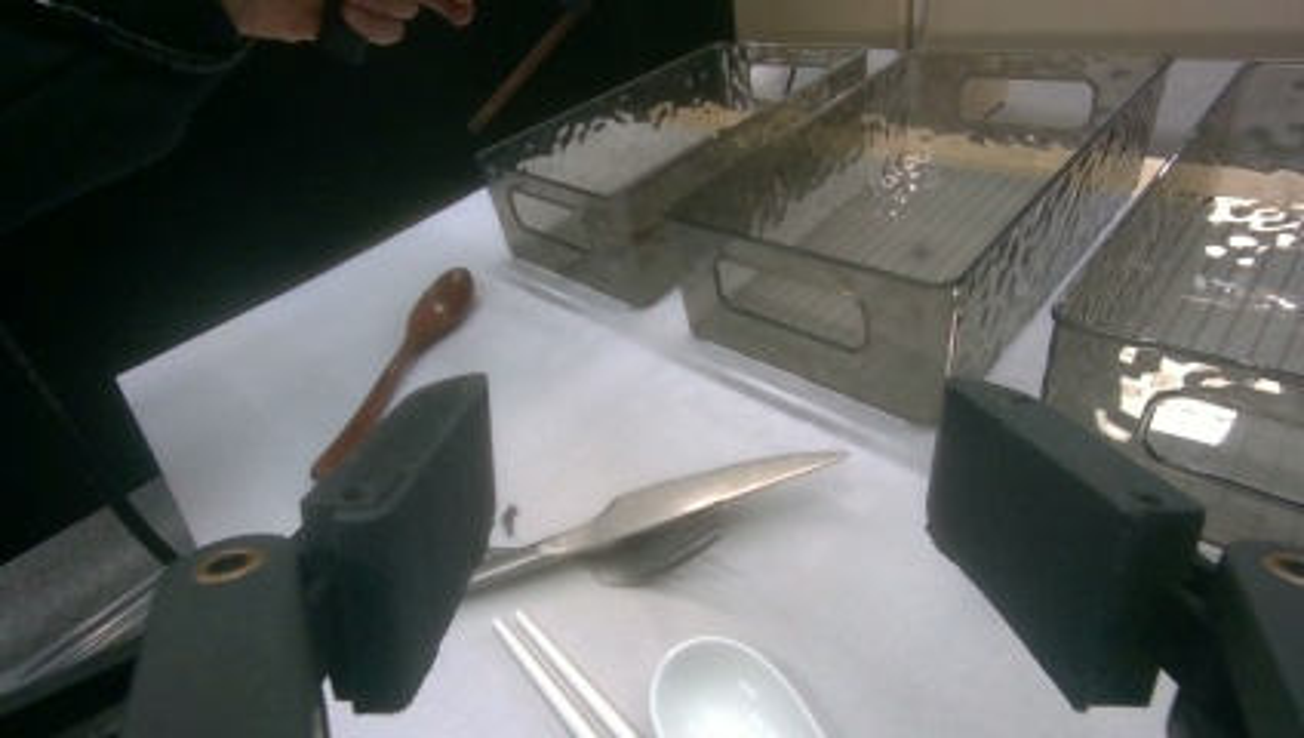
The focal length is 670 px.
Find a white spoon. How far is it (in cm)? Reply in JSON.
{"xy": [721, 693], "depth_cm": 20.9}
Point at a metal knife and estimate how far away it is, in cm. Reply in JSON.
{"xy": [653, 505], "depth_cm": 26.9}
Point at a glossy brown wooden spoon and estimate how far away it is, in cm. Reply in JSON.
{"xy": [441, 309], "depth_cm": 43.3}
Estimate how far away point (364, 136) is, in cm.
124.8
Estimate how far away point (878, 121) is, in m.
0.451
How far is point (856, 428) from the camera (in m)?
0.302
